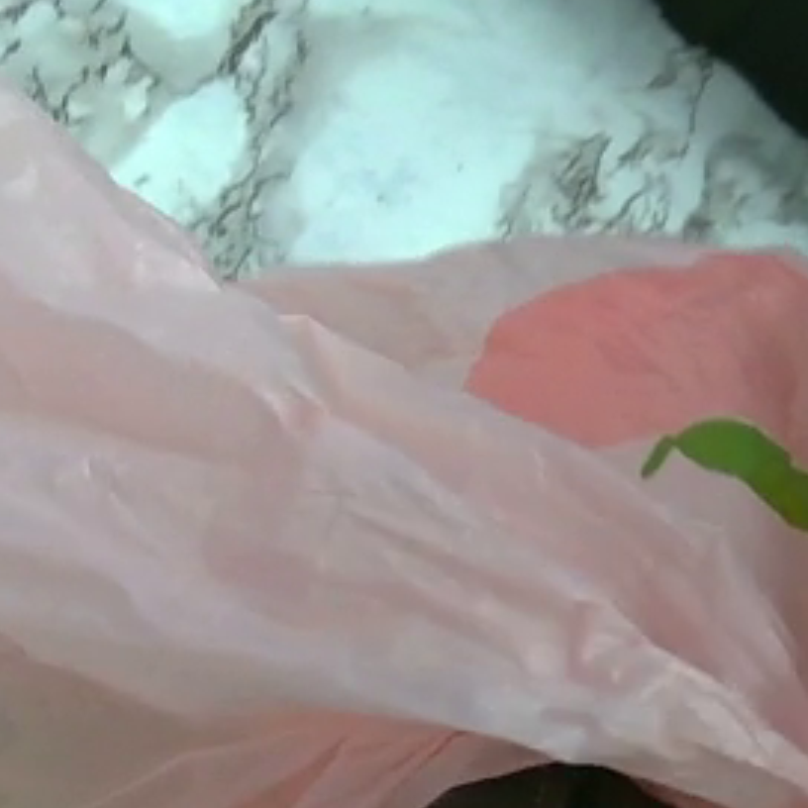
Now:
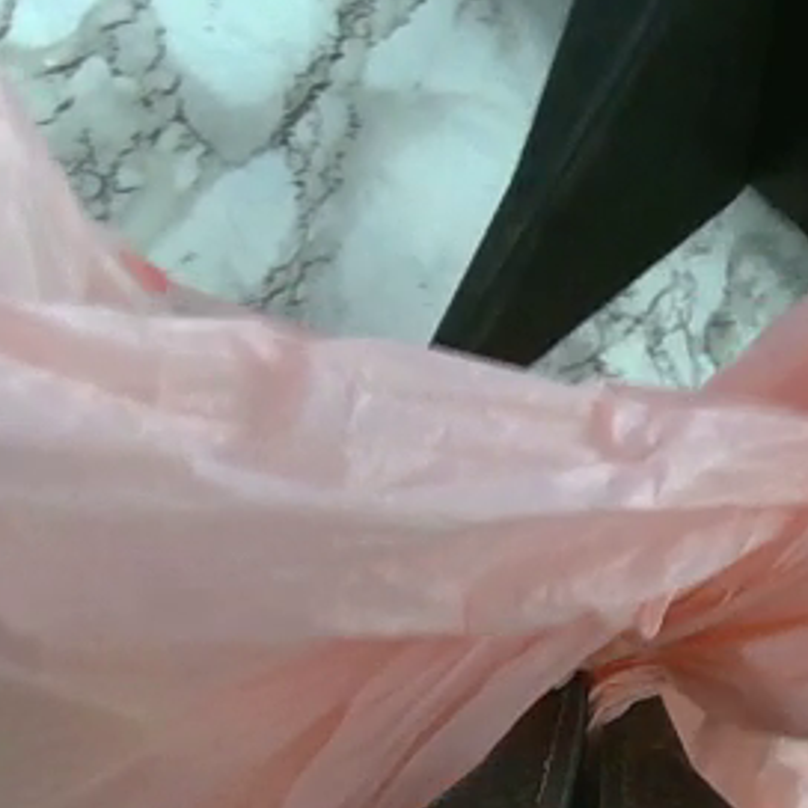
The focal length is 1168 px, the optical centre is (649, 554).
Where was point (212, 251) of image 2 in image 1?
[166, 173]
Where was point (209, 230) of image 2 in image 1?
[161, 154]
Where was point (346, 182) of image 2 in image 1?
[296, 105]
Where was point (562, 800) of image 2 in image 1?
on the gripper
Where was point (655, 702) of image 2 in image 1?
moved
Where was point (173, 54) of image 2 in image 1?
out of view
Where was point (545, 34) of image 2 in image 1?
out of view
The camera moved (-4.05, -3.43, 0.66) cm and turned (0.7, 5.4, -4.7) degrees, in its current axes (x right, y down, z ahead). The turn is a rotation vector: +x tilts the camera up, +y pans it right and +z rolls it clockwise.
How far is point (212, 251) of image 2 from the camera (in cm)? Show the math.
In image 1: (166, 173)
Lens distortion: small
Corrected for the turn = (166, 173) rotated by (-0.7, -5.4, 4.7) degrees = (68, 128)
Disparity in x = 68 - 212 = -144 px
Pixels from centre = 68 - 649 = -581 px
Depth = (focal length * move right - pixels from centre * move ahead) / disparity = (1168 * (-4.05) - (-581) * 0.66) / (-144) = (-4730.4 - (-383.46)) / (-144) = -4346.94 / (-144) = 30.2 cm
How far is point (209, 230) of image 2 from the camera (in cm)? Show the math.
In image 1: (161, 154)
Lens distortion: small
Corrected for the turn = (161, 154) rotated by (-0.7, -5.4, 4.7) degrees = (65, 108)
Disparity in x = 65 - 209 = -144 px
Pixels from centre = 65 - 649 = -584 px
Depth = (focal length * move right - pixels from centre * move ahead) / disparity = (1168 * (-4.05) - (-584) * 0.66) / (-144) = (-4730.4 - (-385.44)) / (-144) = -4344.96 / (-144) = 30.2 cm
